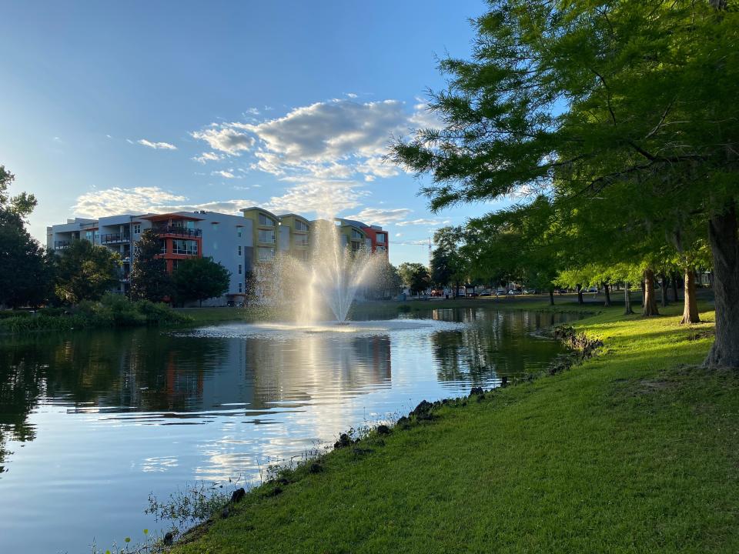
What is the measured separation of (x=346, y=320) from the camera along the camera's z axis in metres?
49.5

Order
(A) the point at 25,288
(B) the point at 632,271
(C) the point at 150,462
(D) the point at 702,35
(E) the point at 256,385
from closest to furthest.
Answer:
(D) the point at 702,35 → (C) the point at 150,462 → (E) the point at 256,385 → (B) the point at 632,271 → (A) the point at 25,288

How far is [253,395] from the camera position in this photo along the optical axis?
57.5 feet

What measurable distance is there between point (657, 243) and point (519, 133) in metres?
6.16

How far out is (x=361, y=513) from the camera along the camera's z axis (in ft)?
22.4

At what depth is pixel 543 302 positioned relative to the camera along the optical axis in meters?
78.8

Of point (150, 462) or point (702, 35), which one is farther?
point (150, 462)

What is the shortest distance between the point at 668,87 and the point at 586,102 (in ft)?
4.65

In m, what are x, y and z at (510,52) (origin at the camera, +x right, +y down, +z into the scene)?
(2.36, -3.75, 8.97)

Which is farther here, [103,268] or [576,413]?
[103,268]

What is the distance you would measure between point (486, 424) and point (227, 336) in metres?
31.1

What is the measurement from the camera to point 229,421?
14.1m

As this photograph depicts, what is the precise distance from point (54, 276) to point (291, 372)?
49.7 metres

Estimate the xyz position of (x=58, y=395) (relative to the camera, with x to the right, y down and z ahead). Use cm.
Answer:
(-1074, 408, 1855)

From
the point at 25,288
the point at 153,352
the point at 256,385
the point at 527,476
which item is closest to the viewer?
the point at 527,476

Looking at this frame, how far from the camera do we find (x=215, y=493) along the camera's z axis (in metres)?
9.08

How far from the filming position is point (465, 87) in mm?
8914

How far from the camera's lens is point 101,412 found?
1574 centimetres

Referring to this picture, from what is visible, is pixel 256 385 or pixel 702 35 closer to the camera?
pixel 702 35

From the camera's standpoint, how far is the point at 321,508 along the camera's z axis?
23.7 ft

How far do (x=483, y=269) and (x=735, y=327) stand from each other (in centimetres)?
642

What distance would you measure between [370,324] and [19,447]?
33648 mm

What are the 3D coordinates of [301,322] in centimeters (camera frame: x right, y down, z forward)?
(-636, 421, 5012)
